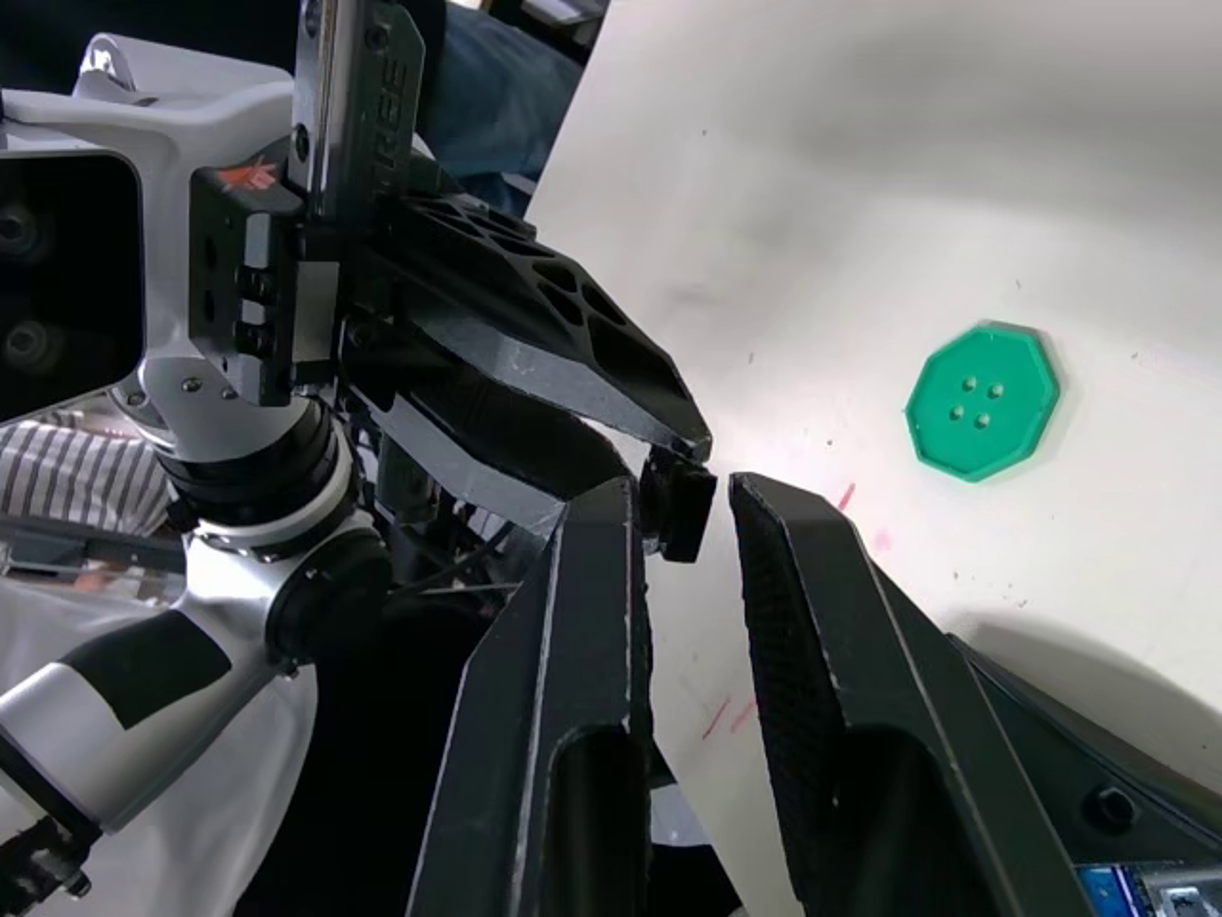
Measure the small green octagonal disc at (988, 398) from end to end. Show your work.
True span ≈ 4.4 cm
Edges: (913, 436), (1051, 367)
Apparent span = √((1051 − 913)² + (436 − 367)²) = 154 px
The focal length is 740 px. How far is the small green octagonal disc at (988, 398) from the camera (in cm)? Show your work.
Distance = focal length × true span ÷ apparent span = 740 × 4.4 ÷ 154 = 21.1 cm
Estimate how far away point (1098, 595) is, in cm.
18.1
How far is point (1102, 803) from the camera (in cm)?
15.0
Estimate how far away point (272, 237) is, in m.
0.130
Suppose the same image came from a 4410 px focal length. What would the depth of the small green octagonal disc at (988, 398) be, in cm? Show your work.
Distance = focal length × true span ÷ apparent span = 4410 × 4.4 ÷ 154 = 126.0 cm
